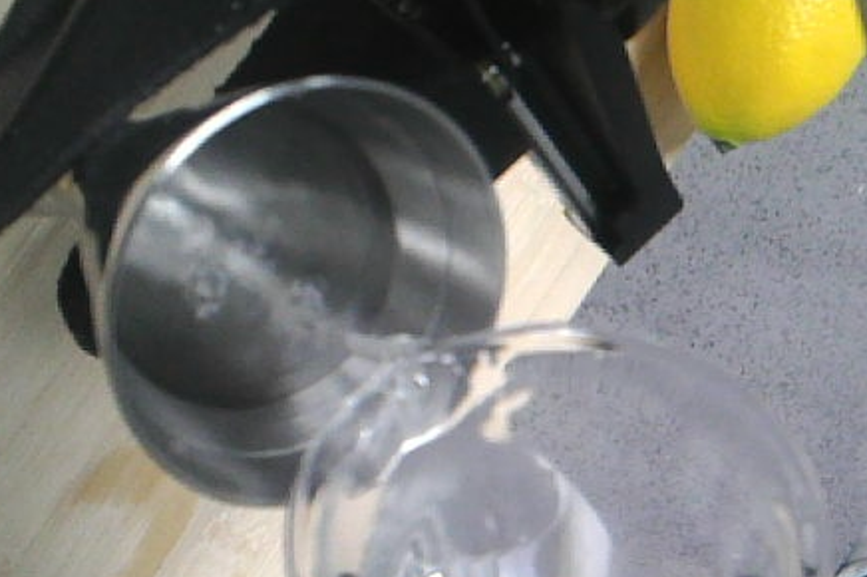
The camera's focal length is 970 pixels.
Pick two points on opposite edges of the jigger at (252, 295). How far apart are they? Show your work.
Physical span ≈ 4.6 cm
Endpoints: (119, 408), (457, 124)
Apparent span = √((457 − 119)² + (408 − 124)²) = 441 px
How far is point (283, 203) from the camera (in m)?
0.113
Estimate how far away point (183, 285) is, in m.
0.110
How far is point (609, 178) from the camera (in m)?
0.184
